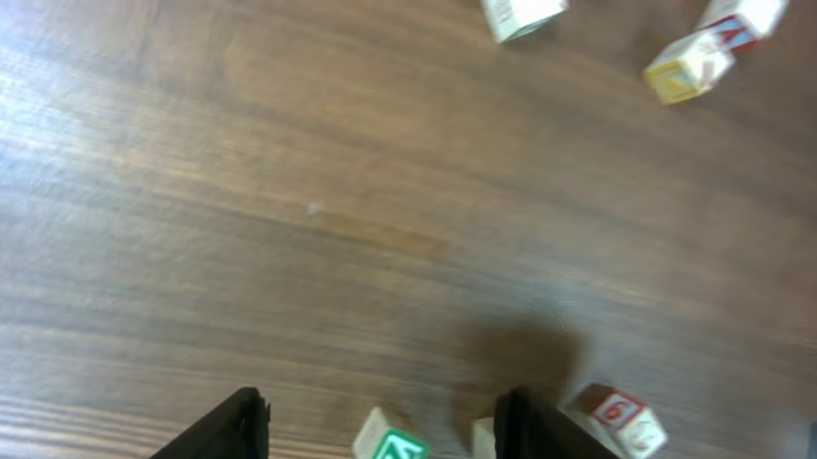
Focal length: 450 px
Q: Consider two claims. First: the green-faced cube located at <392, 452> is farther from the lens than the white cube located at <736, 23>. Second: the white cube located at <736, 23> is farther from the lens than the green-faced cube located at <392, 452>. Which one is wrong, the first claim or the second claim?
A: The first claim.
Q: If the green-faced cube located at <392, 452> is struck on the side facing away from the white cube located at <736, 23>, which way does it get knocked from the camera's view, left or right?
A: Right.
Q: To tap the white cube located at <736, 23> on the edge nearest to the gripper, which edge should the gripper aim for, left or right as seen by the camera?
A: Left.
